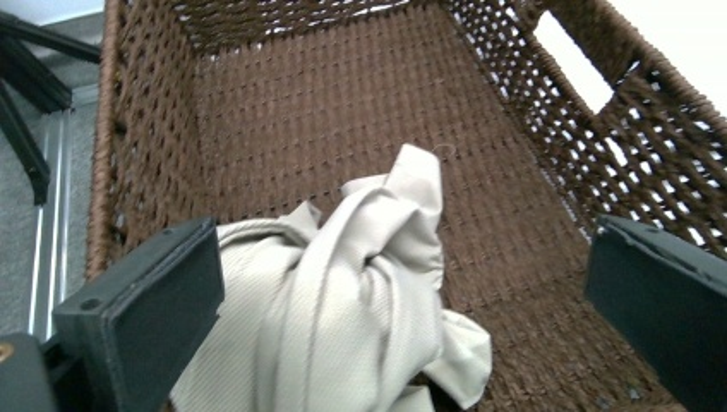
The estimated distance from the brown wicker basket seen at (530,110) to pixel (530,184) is 5.7 cm.
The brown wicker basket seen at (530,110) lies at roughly 28.0 cm from the camera.
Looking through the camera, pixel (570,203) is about 26.4 cm away.
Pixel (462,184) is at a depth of 27.7 cm.
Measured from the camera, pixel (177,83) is 27.9 cm away.
